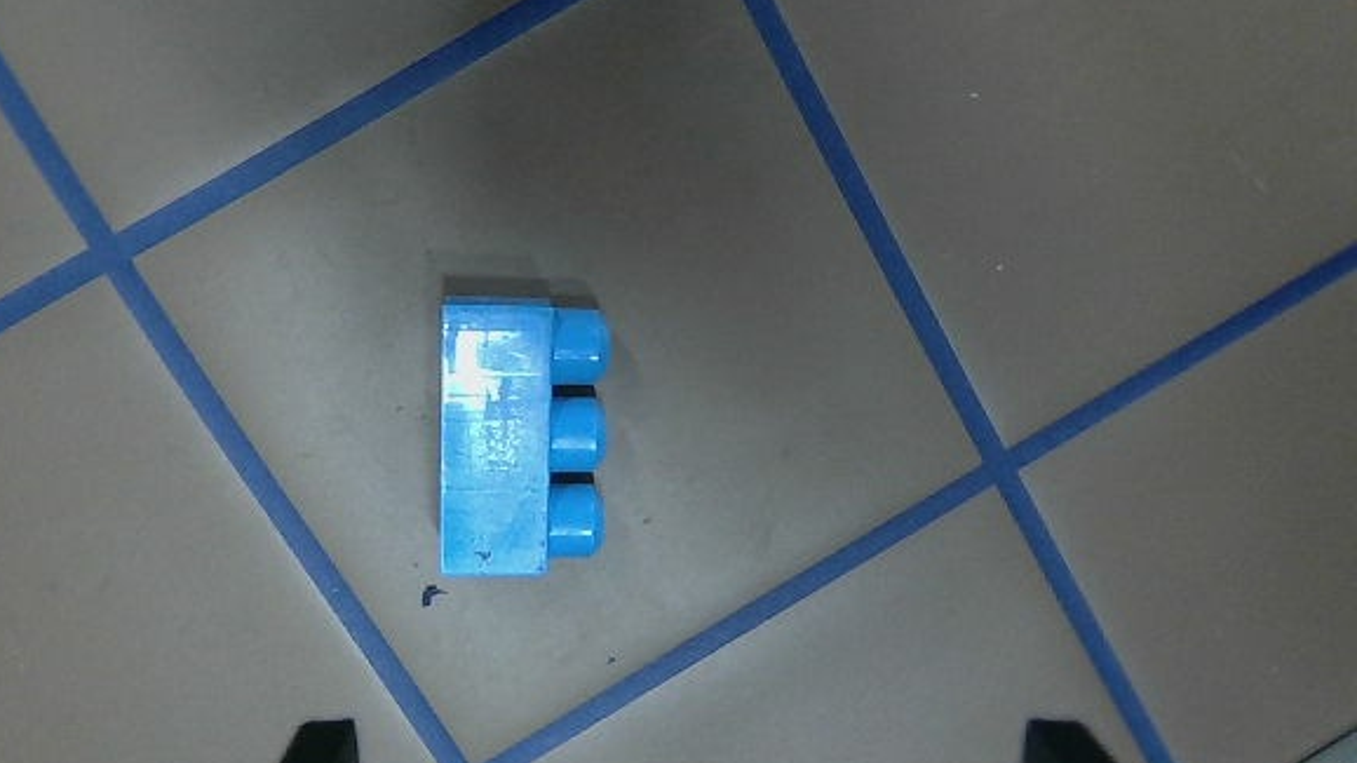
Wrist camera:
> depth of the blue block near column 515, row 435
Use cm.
Approximately 37.0 cm.
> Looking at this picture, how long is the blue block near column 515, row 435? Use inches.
My estimate is 3.7 in.
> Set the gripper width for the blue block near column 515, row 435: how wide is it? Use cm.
Something like 5.6 cm.
